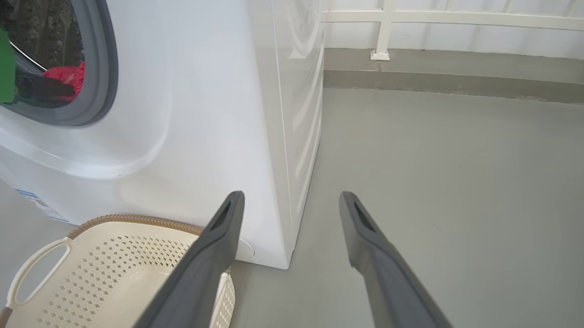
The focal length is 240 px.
Query: Check which of the white railing near <387, 17> and the spot at pixel <229, 41> is farther from the camera.
Result: As for the white railing near <387, 17> and the spot at pixel <229, 41>, the farther away is the white railing near <387, 17>.
Query: Check which of the spot at pixel <154, 51> and the spot at pixel <476, 297> is farther from the camera.
Result: As for the spot at pixel <154, 51> and the spot at pixel <476, 297>, the farther away is the spot at pixel <476, 297>.
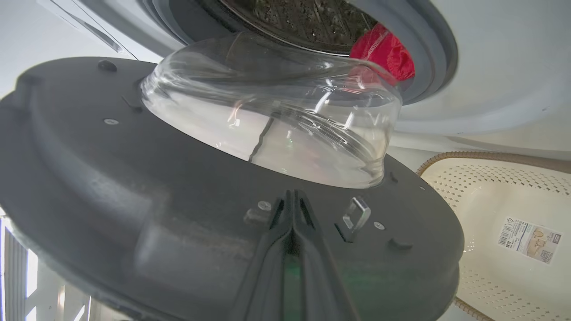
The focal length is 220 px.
Query: Check which of the spot at pixel <502, 269> and the spot at pixel <465, 297> is farther from the camera.
Result: As for the spot at pixel <502, 269> and the spot at pixel <465, 297>, the farther away is the spot at pixel <502, 269>.
Query: Check which of the spot at pixel <476, 197> and the spot at pixel <480, 114> is farther from the camera.
Result: As for the spot at pixel <476, 197> and the spot at pixel <480, 114>, the farther away is the spot at pixel <476, 197>.
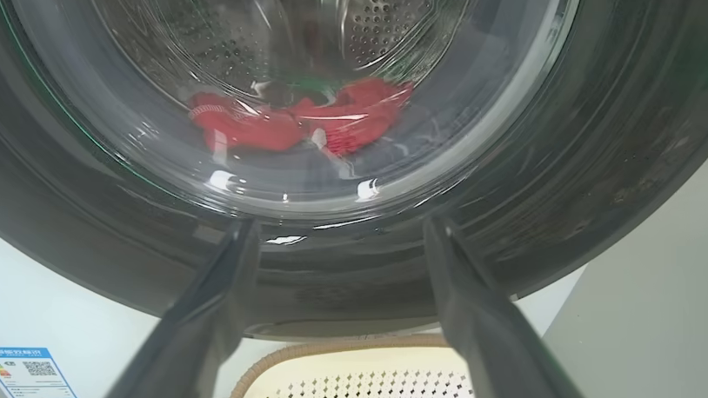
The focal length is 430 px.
Query: Check which of the spot at pixel <265, 394> and the spot at pixel <628, 259> is farther from the camera.
Result: As for the spot at pixel <265, 394> and the spot at pixel <628, 259>, the farther away is the spot at pixel <628, 259>.
Query: Check which of the spot at pixel <360, 390> and the spot at pixel <567, 330> is farther from the camera.
Result: As for the spot at pixel <360, 390> and the spot at pixel <567, 330>, the farther away is the spot at pixel <567, 330>.
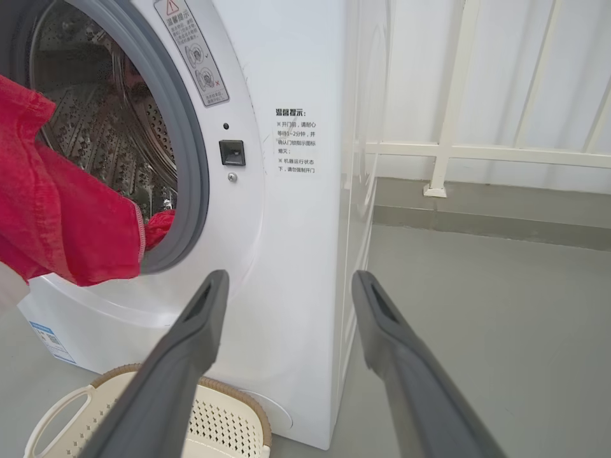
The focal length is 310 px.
Query: Check which of the spot at pixel <125, 320> and the white railing near <455, 96> is farther from the camera.
Result: As for the spot at pixel <125, 320> and the white railing near <455, 96>, the farther away is the white railing near <455, 96>.
Query: Check which of the spot at pixel <62, 305> and the spot at pixel <436, 41> is farther from the camera.
Result: As for the spot at pixel <62, 305> and the spot at pixel <436, 41>, the farther away is the spot at pixel <436, 41>.
